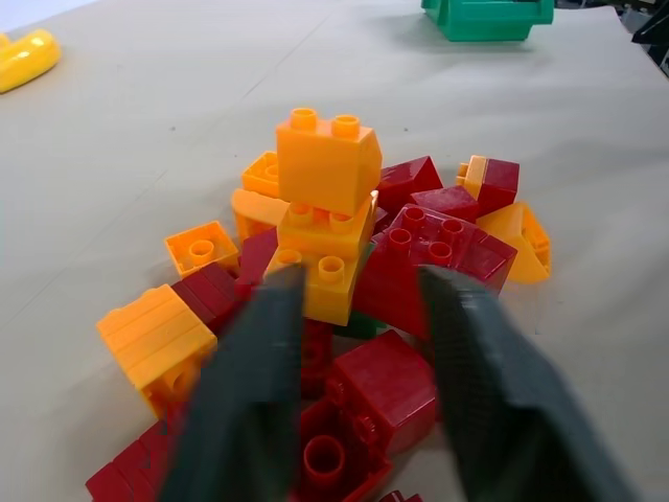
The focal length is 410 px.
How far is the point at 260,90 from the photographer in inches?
15.17

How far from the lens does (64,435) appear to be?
6.09 inches

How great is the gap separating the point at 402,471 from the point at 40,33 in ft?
1.682

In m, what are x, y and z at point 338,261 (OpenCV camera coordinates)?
(0.001, 0.003, 0.138)

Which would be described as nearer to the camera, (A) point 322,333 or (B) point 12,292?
(A) point 322,333

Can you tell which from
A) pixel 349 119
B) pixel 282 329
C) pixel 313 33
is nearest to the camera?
pixel 282 329

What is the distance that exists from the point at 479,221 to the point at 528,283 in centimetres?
3.9

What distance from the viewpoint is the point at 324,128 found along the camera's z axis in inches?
5.11

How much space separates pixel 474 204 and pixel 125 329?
15.6 cm

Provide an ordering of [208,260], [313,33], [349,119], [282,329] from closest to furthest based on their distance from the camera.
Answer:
1. [282,329]
2. [349,119]
3. [208,260]
4. [313,33]

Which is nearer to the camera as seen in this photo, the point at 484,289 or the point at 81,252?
the point at 484,289

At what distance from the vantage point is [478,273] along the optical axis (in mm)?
158

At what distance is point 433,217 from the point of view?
0.546 ft

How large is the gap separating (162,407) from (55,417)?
5.3 centimetres

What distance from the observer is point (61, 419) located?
15.9cm

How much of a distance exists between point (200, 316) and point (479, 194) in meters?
0.147

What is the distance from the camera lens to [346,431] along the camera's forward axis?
133 millimetres

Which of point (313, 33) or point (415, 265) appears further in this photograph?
point (313, 33)

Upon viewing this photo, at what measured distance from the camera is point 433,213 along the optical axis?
16.8cm

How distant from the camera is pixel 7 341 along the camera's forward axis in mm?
184

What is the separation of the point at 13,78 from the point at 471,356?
1.592 ft

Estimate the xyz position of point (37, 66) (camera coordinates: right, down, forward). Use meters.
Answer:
(-0.290, -0.182, 0.397)

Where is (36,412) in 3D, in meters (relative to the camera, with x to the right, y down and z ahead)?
(-0.118, 0.064, 0.161)
